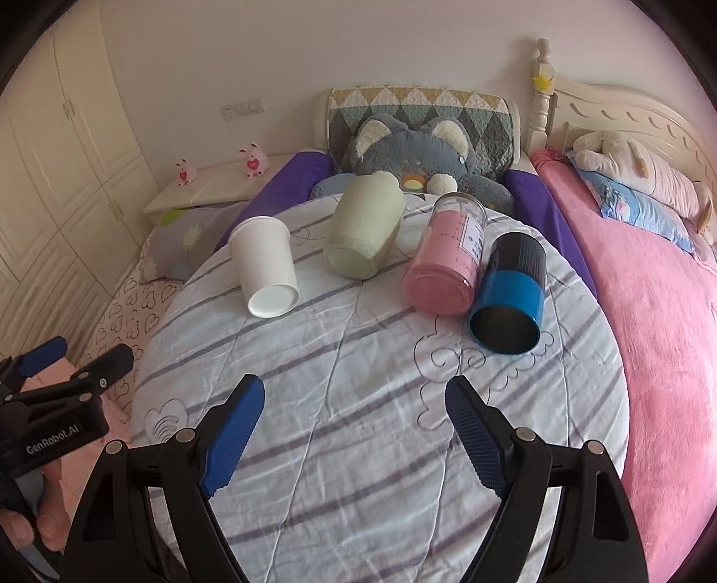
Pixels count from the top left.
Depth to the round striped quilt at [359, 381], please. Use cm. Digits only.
22.7

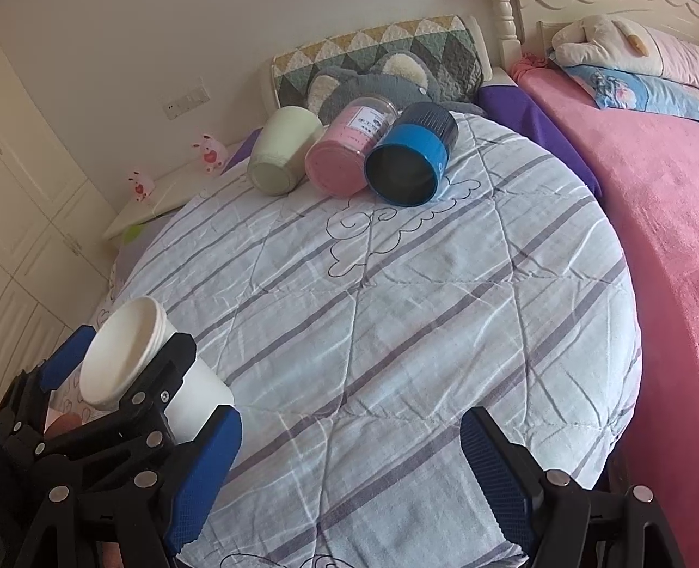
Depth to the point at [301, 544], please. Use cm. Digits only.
13.9

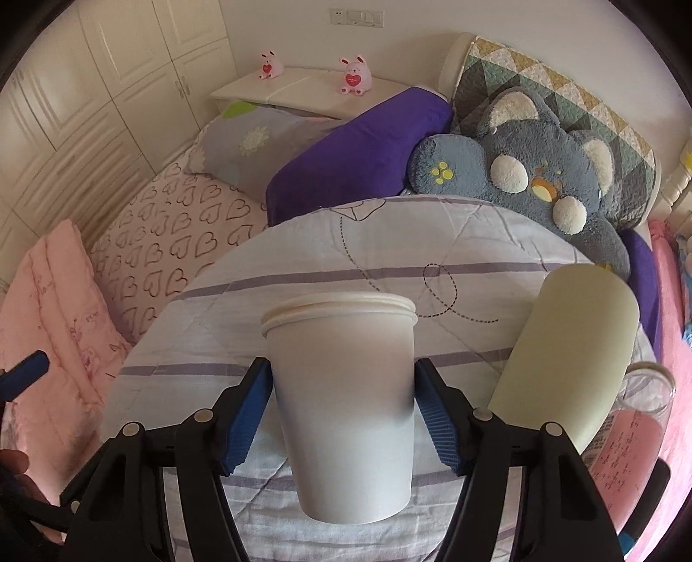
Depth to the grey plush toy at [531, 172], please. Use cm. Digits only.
44.7

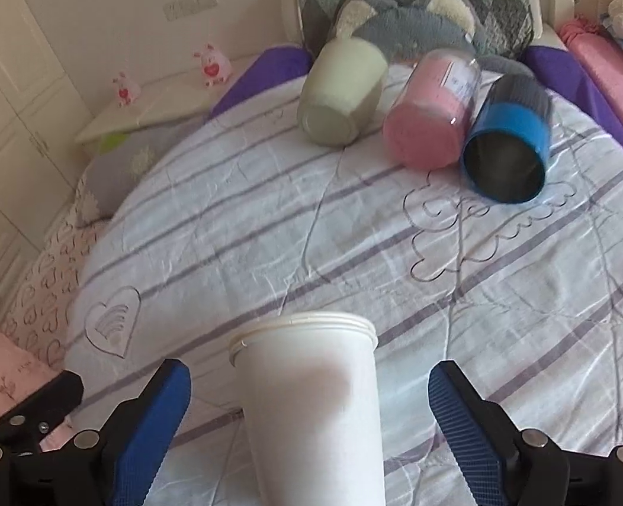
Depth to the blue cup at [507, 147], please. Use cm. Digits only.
21.9

